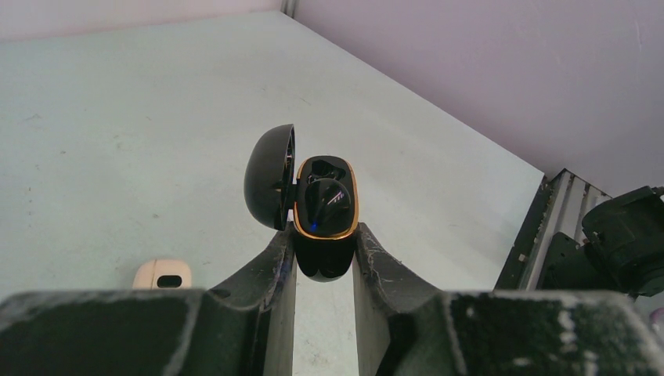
pixel (x=28, y=44) vs pixel (x=367, y=352), which is further away pixel (x=28, y=44)
pixel (x=387, y=183) vs pixel (x=37, y=160), which is further away pixel (x=387, y=183)
pixel (x=629, y=170) vs pixel (x=69, y=192), which is further away pixel (x=629, y=170)
how far apart pixel (x=367, y=352) and pixel (x=69, y=192)
Answer in centimeters. Just the number. 37.3
Please tell me the depth of pixel (x=142, y=40) as seen from the camera. Answer in centimeters. Just the number. 56.3
So how far is pixel (x=37, y=160) from pixel (x=387, y=183) in centimeters? Just the number. 40.9
Estimate, in the real 3D scene, the distance from pixel (x=142, y=40) to pixel (x=28, y=44). Answer in centimeters. Just the number. 14.8
